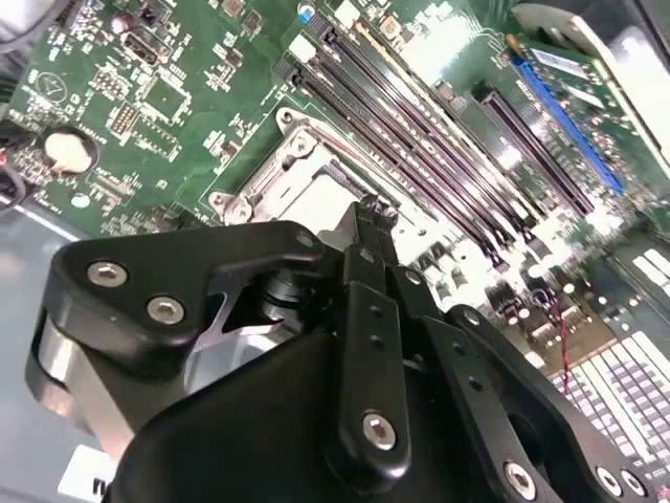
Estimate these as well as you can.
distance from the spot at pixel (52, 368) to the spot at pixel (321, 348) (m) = 0.050
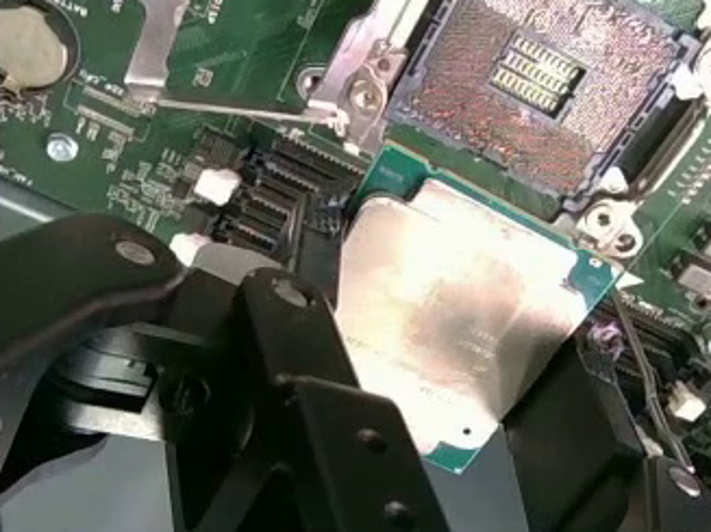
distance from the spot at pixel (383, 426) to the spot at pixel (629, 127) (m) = 0.151
